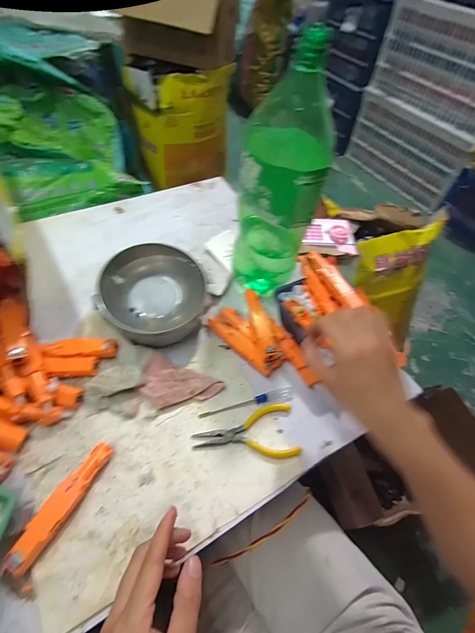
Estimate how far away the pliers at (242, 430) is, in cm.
37.2
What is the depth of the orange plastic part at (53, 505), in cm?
31.1
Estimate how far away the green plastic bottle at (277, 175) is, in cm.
40.3
